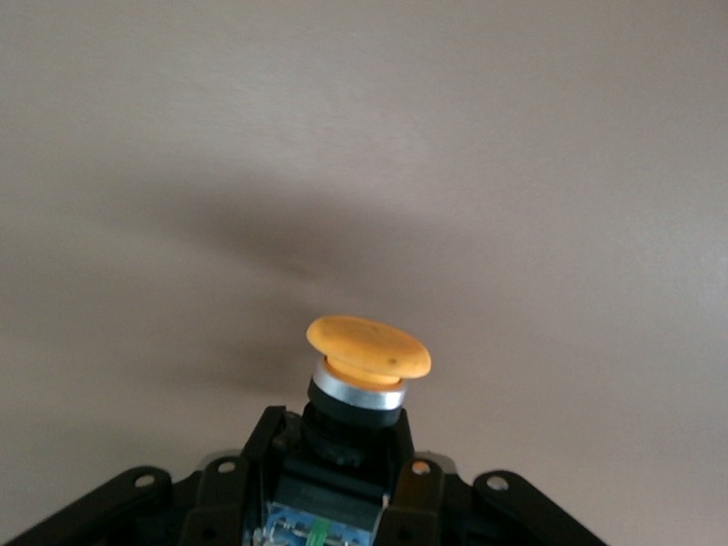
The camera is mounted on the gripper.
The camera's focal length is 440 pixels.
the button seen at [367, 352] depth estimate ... 13.6 centimeters.
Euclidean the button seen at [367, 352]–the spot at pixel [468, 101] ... 18.4 centimeters.
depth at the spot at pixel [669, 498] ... 35.2 centimeters.
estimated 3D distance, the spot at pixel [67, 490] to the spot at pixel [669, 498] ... 44.5 centimeters.
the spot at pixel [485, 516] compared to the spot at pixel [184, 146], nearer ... The spot at pixel [485, 516].
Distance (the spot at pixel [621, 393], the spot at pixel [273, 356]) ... 25.3 centimeters.
